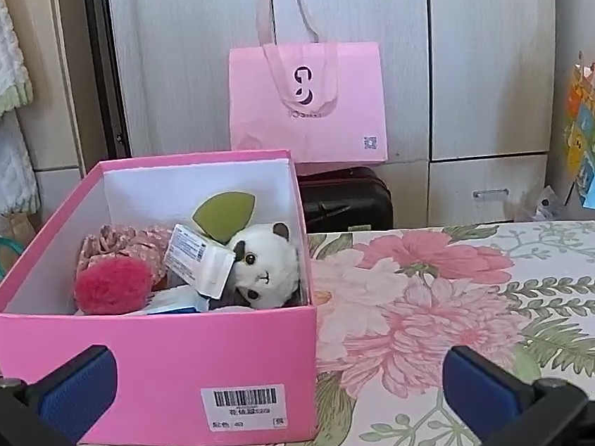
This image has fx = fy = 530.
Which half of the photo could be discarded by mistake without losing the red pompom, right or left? right
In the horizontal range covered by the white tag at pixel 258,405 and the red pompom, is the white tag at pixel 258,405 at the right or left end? right
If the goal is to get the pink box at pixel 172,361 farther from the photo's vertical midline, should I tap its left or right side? right
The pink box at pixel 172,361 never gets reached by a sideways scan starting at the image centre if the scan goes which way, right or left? right
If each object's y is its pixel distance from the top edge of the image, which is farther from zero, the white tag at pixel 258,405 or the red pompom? the white tag
